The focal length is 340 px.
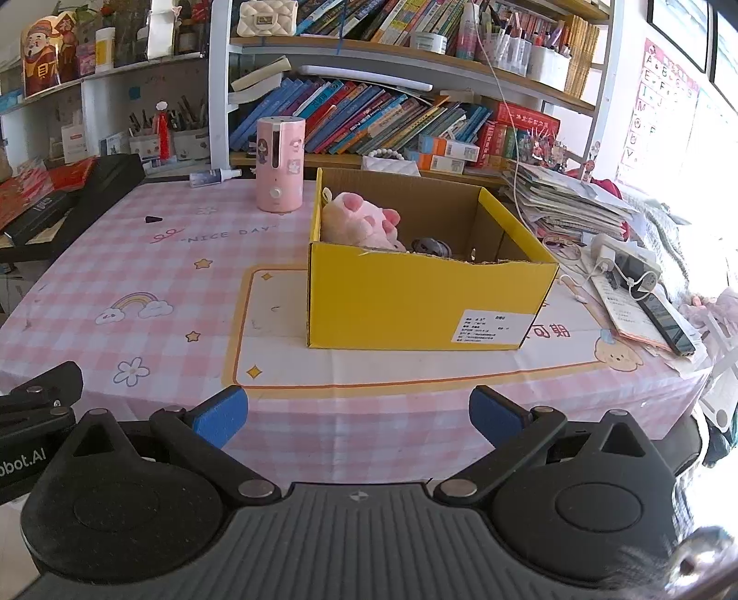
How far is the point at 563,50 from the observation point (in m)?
0.550

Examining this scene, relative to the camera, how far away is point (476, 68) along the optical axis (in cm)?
60.7

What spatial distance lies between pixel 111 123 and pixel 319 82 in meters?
0.643

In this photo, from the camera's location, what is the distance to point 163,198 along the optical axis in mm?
620

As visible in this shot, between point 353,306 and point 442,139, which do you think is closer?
point 353,306

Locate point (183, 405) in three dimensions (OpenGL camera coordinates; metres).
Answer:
(-0.152, -0.088, -0.271)

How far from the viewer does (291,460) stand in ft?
1.067

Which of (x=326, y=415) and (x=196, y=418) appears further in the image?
(x=326, y=415)

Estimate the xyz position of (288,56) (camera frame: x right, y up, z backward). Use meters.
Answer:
(-0.167, 0.621, -0.683)

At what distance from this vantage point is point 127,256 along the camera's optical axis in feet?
1.444

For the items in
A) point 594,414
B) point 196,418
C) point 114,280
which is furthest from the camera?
point 114,280

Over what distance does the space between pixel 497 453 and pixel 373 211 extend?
0.311 metres

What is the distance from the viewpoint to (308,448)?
31.2 centimetres

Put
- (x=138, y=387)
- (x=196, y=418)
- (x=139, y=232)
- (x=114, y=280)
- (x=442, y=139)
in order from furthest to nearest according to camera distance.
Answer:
(x=442, y=139) > (x=139, y=232) > (x=114, y=280) > (x=138, y=387) > (x=196, y=418)

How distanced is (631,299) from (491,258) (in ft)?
1.064

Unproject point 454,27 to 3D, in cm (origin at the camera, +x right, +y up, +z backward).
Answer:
(23.6, 66.3, -59.7)

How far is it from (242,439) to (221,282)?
20.3 centimetres

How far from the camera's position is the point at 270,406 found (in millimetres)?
285

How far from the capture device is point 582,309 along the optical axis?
456mm

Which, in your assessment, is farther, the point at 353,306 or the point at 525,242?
the point at 525,242

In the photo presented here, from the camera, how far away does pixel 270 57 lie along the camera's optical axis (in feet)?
2.489

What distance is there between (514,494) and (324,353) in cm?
29.6

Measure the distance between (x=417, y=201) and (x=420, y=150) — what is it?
0.377 meters
